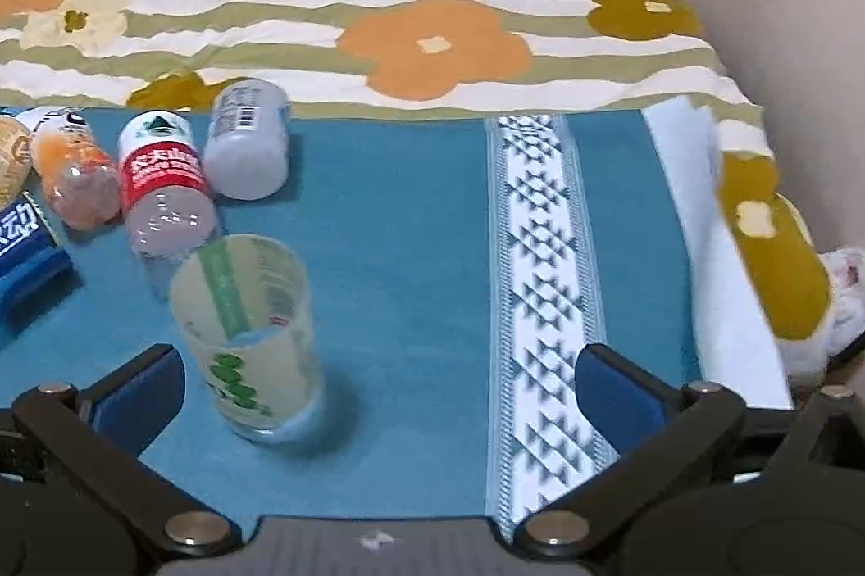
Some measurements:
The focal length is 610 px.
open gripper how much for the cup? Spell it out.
two inches

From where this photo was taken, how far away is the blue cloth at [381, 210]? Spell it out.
seventeen inches

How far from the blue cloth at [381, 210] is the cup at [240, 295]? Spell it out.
six inches

